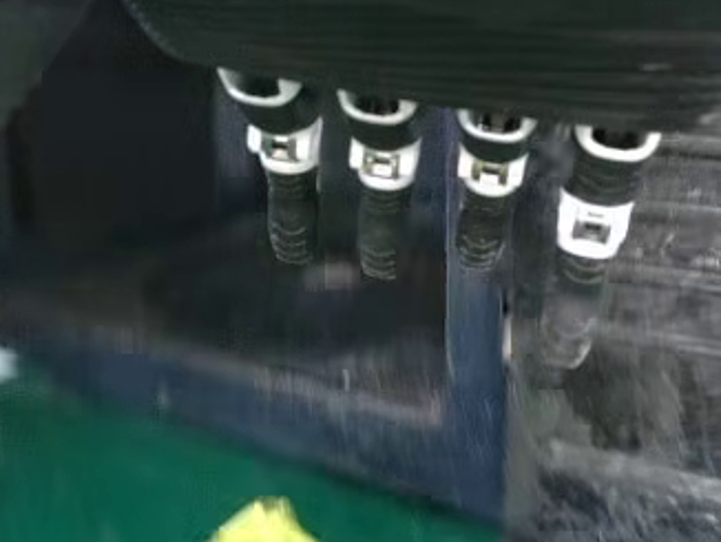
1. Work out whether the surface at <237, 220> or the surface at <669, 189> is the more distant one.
The surface at <237, 220>
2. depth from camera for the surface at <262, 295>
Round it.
About 45 cm
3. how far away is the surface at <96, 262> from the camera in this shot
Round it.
About 51 cm
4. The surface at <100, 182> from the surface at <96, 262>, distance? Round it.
About 5 cm
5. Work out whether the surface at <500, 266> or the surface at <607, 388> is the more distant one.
The surface at <500, 266>
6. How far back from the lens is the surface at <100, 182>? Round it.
About 51 cm
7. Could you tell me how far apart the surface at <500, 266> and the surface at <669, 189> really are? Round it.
About 8 cm
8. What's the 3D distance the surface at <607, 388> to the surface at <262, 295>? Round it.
About 26 cm
